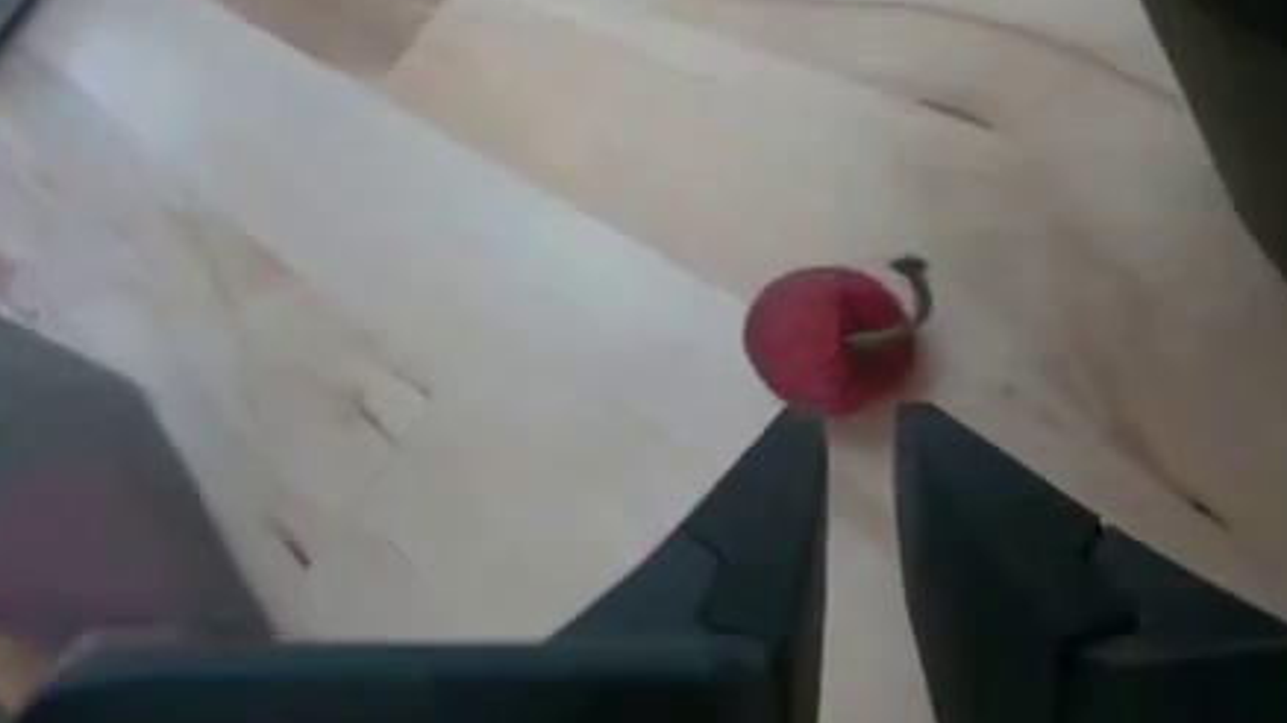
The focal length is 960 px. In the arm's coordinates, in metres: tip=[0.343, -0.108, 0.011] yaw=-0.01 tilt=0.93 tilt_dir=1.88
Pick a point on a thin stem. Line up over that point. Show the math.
Thin stem: pixel (912, 265)
Going straight down, the gripper lands at: (921, 498)
Offset right in the image ≈ 0.002 m
Offset up in the image ≈ 0.036 m
Image right, in the arm's axes = (cos(yaw), sin(yaw)) = (cos(-0.01), sin(-0.01)) = (1.000, -0.010)
Image up, in the arm's axes = (-sin(yaw), cos(yaw)) = (0.010, 1.000)
Move = offset right * image right + offset up * image up = 0.002 * (1.000, -0.010) + 0.036 * (0.010, 1.000) = (0.002, 0.036) m
Target = tip + move = (0.343, -0.108) + (0.002, 0.036) = (0.345, -0.072) m
Distance to move = sqrt(0.002^2 + 0.036^2) = 0.036 m
Lined up to begin with (within 0.02 m)? 0.036 >= 0.02, so no
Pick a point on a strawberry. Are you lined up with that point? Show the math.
Strawberry: pixel (833, 330)
Going straight down, the gripper lands at: (921, 498)
Offset right in the image ≈ -0.007 m
Offset up in the image ≈ 0.022 m
Image right, in the arm's axes = (cos(yaw), sin(yaw)) = (cos(-0.01), sin(-0.01)) = (1.000, -0.010)
Image up, in the arm's axes = (-sin(yaw), cos(yaw)) = (0.010, 1.000)
Move = offset right * image right + offset up * image up = -0.007 * (1.000, -0.010) + 0.022 * (0.010, 1.000) = (-0.007, 0.022) m
Target = tip + move = (0.343, -0.108) + (-0.007, 0.022) = (0.336, -0.086) m
Distance to move = sqrt((-0.007)^2 + 0.022^2) = 0.023 m
Lined up (within 0.02 m)? 0.023 >= 0.02, so no
